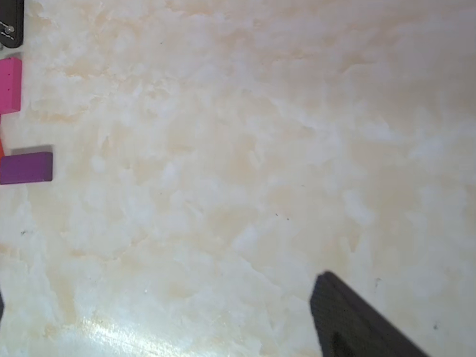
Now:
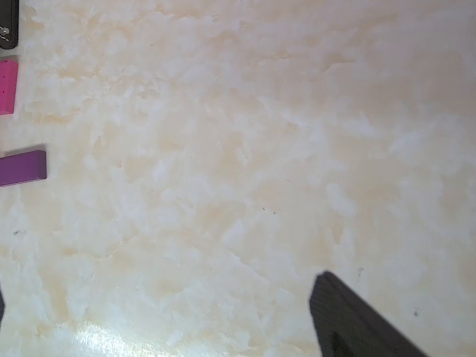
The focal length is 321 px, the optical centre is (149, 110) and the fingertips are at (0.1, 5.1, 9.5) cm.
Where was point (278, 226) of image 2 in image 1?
[291, 232]
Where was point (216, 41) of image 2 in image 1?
[228, 40]
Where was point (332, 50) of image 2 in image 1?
[350, 50]
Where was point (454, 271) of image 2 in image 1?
out of view
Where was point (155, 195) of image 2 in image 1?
[164, 198]
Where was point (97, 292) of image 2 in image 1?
[105, 294]
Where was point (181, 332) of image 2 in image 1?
[190, 337]
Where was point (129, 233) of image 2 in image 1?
[137, 236]
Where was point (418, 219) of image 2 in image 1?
[440, 229]
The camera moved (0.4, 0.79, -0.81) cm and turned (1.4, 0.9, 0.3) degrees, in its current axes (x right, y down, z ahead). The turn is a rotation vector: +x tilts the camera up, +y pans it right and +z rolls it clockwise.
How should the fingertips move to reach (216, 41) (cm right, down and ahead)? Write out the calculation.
Match in image 1: (228, 40)
Lens distortion: small
Without the rotation = (228, 40) rotated by (-1.4, -0.9, -0.3) degrees = (222, 48)
Parallax in y = 48 - 41 = 7 px, too small to triangulate
Depth by eye ~ 31.6 cm
Right of the camera ~ 6.5 cm
Down from the camera ~ -6.4 cm
From the fingertips = (right, down, depth) - fingertips = (6.5, -6.4, 31.6) - (0.1, 5.1, 9.5) = (6.4, -11.5, 22.1) cm
Is that point where the fingertips would close? no
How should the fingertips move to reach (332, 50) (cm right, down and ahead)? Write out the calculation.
Match in image 1: (350, 50)
Lens distortion: small
Without the rotation = (350, 50) rotated by (-1.4, -0.9, -0.3) degrees = (342, 58)
Parallax in x = 342 - 332 = 10 px
Pixels from centre = 342 - 149 = 193 px
Depth = (focal length * move right - pixels from centre * move ahead) / parallax = (321 * 0.4 - 193 * (-0.81)) / 10 = (128.4 - (-156.33)) / 10 = 284.73 / 10 = 28.5 cm
Right of the camera ~ 16.3 cm
Down from the camera ~ -5.0 cm
From the fingertips = (right, down, depth) - fingertips = (16.3, -5.0, 28.5) - (0.1, 5.1, 9.5) = (16.2, -10.1, 19.0) cm
Is that point where the fingertips would close? no
